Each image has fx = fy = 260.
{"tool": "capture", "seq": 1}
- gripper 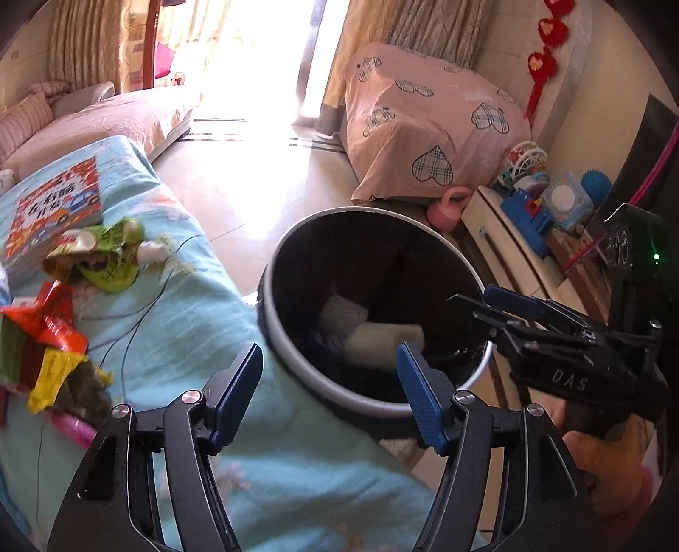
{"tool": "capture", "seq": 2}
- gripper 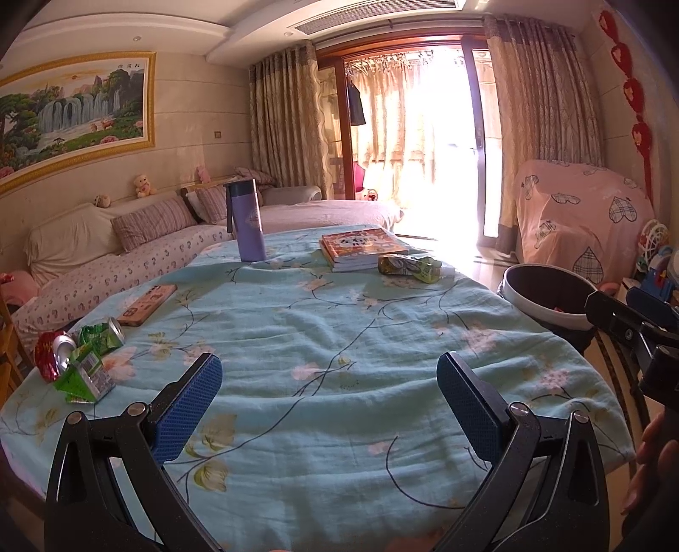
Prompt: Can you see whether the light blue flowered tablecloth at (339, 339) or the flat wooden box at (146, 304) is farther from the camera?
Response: The flat wooden box.

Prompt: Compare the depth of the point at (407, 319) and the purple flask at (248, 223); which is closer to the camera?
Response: The point at (407, 319).

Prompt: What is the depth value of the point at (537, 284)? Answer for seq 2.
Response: 40.3 centimeters.

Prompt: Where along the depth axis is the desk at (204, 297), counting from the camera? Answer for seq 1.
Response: 18.6 centimeters.

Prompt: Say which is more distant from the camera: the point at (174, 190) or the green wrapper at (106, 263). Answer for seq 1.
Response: The point at (174, 190).

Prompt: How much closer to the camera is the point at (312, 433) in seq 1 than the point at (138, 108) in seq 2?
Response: 142.1 centimeters.

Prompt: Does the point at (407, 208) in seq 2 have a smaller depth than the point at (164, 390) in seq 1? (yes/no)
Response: No.

